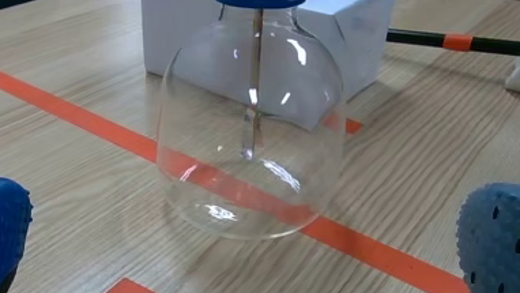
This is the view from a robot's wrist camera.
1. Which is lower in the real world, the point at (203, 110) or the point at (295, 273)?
The point at (295, 273)
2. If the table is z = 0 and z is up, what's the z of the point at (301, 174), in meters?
About 0.043m
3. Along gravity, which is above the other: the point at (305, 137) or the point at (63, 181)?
The point at (305, 137)
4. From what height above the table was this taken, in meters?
About 0.177m
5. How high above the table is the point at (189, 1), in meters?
About 0.066m
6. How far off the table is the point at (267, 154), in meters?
About 0.053m
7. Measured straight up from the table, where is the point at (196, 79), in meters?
About 0.077m
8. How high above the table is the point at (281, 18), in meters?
About 0.105m
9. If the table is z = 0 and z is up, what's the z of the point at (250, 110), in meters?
About 0.071m
